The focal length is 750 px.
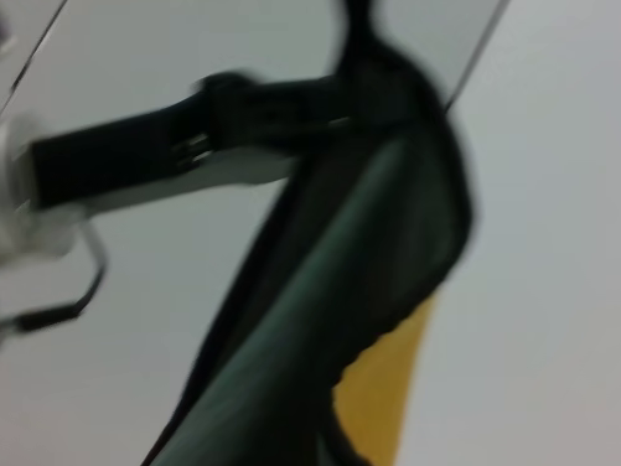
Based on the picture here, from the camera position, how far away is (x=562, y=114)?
69.9 centimetres

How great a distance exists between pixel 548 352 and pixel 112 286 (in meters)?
0.378

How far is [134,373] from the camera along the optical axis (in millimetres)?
699

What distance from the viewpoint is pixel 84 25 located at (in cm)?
63.0

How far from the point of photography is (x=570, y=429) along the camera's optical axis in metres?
0.577

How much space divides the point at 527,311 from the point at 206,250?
29.8 centimetres

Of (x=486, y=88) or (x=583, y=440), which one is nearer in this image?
(x=583, y=440)

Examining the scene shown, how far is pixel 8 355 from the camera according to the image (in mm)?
640

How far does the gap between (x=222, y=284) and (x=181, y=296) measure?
43 millimetres

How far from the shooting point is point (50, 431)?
0.666 meters

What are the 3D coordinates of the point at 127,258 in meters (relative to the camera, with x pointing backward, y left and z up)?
(-0.680, 0.167, -0.023)

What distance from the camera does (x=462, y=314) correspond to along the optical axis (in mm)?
655

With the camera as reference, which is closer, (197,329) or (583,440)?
(583,440)

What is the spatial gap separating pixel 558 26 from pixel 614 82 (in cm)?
8.4

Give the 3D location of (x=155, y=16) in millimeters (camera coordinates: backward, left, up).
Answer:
(-659, 136, 190)

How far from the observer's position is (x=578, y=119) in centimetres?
69.0

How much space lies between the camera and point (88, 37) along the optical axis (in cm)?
63.3

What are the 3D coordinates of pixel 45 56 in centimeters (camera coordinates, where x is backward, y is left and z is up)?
(-61.8, 21.8, 14.5)

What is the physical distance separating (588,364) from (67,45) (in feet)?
1.619

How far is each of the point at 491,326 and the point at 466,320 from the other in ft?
0.078
